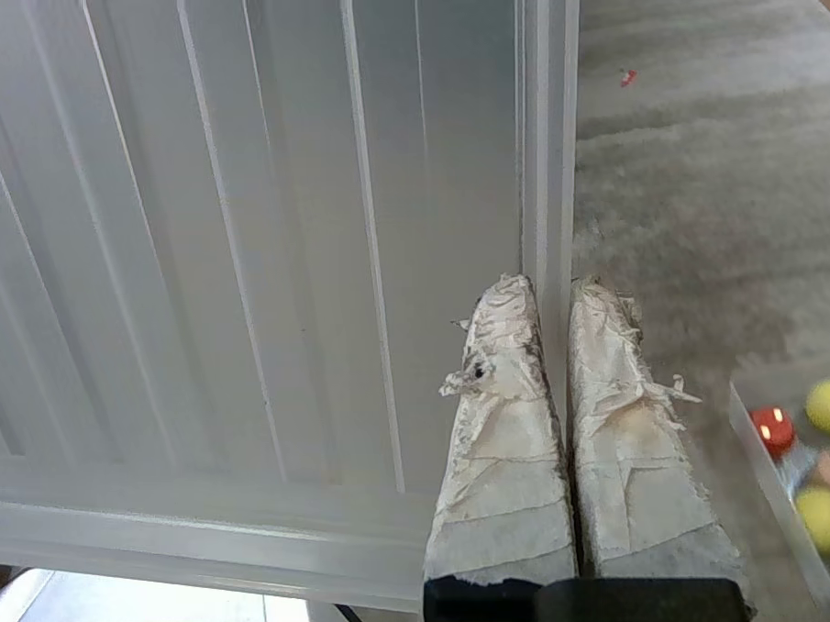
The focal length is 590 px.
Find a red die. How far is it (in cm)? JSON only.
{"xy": [772, 420], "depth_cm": 71.6}
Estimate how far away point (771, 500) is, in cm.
69.3
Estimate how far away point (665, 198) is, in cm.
104.4
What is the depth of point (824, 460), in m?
0.683
